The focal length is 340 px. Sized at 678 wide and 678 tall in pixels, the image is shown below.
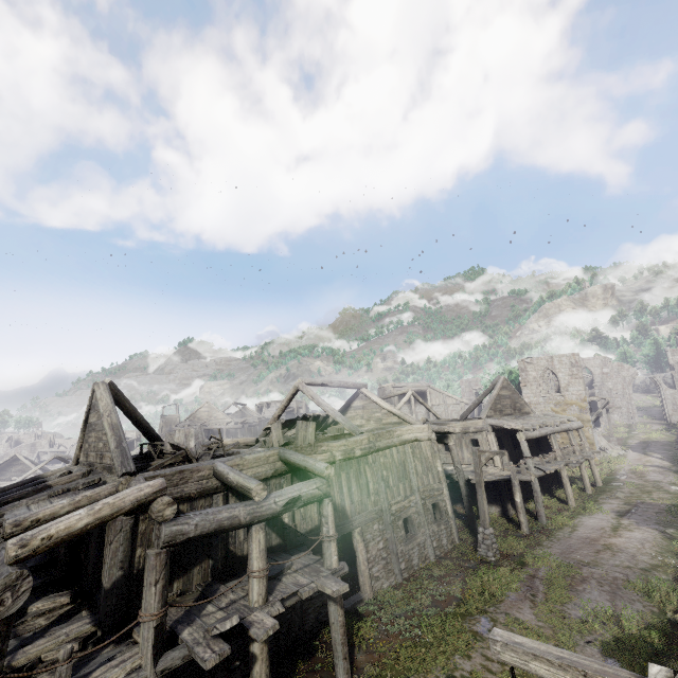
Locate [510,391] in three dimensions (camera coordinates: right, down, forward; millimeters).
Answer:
(13453, 4123, 26656)

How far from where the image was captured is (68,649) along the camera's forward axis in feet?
18.7

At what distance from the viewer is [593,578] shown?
13.0 metres

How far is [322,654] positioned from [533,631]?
6.32 metres

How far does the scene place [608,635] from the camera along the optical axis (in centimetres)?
980

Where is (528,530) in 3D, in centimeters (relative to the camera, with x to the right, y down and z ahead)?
(1012, 1023, 1814)

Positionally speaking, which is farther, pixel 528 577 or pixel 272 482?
pixel 528 577

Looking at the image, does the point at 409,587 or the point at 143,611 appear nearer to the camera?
the point at 143,611

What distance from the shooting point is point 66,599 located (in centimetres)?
878

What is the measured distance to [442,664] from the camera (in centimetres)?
905

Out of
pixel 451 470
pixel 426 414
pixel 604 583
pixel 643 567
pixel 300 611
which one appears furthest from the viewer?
pixel 426 414

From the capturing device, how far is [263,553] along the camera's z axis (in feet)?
26.7

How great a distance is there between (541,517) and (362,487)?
1296 cm

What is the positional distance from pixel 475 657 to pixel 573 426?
76.0 ft

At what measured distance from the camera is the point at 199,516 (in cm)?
751

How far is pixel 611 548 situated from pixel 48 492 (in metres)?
22.1

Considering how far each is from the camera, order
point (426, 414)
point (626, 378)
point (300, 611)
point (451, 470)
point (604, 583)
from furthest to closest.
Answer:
point (626, 378) > point (426, 414) > point (451, 470) > point (604, 583) > point (300, 611)

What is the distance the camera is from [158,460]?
11891 mm

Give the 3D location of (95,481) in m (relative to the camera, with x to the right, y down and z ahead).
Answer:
(-6.52, 3.82, 9.09)

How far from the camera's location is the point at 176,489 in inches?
363

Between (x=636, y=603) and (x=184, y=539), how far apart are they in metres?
14.6

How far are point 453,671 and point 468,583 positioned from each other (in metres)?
4.57

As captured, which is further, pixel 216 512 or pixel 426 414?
pixel 426 414
